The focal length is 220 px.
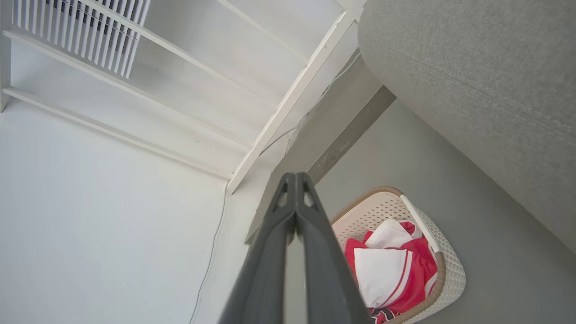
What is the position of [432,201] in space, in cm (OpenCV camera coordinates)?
(31.3, 8.9, 47.6)

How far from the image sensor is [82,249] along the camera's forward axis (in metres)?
0.759

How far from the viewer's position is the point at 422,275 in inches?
15.18

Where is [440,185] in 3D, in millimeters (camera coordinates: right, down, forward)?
(331, 54, 476)

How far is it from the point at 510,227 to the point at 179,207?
1009 mm

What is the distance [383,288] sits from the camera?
431mm

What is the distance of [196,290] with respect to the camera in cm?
94.0

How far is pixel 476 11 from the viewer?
18.5 cm

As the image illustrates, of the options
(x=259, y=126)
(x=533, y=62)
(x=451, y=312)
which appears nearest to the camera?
(x=533, y=62)

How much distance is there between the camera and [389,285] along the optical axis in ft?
1.393

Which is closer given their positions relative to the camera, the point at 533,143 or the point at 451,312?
the point at 533,143

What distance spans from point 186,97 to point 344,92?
684 millimetres

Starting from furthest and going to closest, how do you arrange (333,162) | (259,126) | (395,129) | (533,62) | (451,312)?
(259,126) > (333,162) > (395,129) > (451,312) > (533,62)

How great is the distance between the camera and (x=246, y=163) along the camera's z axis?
94.5cm

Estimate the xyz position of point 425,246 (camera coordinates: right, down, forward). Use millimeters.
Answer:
(266, 166, 422)

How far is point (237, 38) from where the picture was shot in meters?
0.884

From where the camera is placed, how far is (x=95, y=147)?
2.636 ft

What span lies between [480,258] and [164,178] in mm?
1005

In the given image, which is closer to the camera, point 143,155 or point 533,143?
point 533,143

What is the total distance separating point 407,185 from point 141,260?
97.7cm

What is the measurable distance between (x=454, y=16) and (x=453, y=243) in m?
0.391

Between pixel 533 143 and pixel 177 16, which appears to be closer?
pixel 533 143

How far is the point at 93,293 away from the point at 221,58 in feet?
3.339
